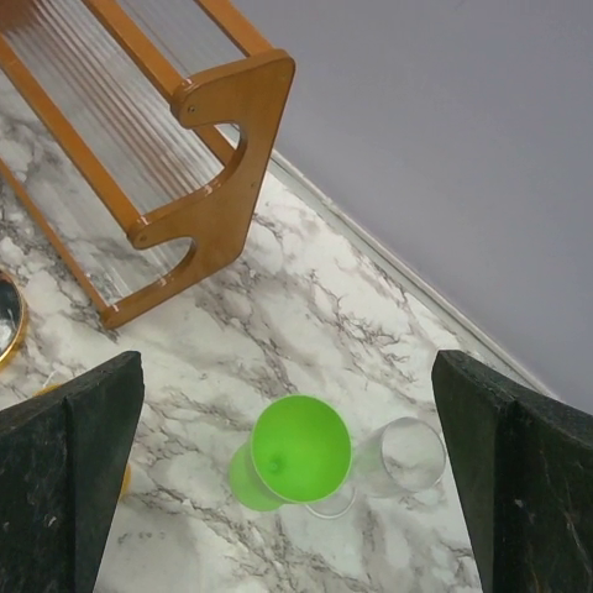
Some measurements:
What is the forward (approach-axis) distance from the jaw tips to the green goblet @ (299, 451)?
Something like 0.098 metres.

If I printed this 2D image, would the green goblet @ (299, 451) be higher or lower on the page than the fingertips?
In the 2D image, the green goblet @ (299, 451) appears lower than the fingertips.

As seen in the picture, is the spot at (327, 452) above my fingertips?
No.

